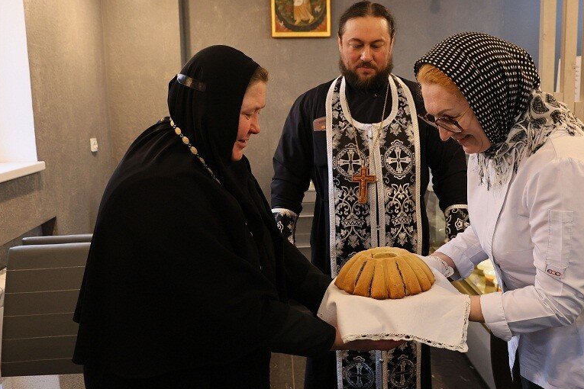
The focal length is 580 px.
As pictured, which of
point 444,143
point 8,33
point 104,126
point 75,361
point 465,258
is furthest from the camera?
point 104,126

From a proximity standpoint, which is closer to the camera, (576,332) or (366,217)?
(576,332)

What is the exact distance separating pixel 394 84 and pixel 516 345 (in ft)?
4.26

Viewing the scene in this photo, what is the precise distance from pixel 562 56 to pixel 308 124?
1369mm

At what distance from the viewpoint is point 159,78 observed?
5.12 meters

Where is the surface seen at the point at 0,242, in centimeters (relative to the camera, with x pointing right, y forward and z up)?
(-141, 288, -23)

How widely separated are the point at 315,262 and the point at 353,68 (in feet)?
2.84

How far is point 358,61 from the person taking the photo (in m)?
2.38

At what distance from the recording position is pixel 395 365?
7.82 ft

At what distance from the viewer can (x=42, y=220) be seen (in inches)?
136

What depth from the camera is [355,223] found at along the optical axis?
7.93 ft

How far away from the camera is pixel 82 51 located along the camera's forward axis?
437 cm

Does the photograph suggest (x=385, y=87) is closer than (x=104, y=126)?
Yes

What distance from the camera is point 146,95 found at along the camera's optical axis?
5135 mm

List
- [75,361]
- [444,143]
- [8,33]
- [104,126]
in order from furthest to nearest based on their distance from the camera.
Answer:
[104,126]
[8,33]
[444,143]
[75,361]

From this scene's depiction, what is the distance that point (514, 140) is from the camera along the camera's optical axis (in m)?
1.36

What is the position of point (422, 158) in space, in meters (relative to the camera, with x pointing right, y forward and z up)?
(0.55, 2.40, 0.15)

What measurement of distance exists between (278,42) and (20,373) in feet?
12.6

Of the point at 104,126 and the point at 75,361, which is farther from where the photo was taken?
the point at 104,126

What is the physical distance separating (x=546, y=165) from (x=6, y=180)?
258cm

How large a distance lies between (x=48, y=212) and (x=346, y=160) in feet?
6.74

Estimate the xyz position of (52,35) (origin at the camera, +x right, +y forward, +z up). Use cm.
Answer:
(-152, 372, 101)

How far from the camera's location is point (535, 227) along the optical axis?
1.29m
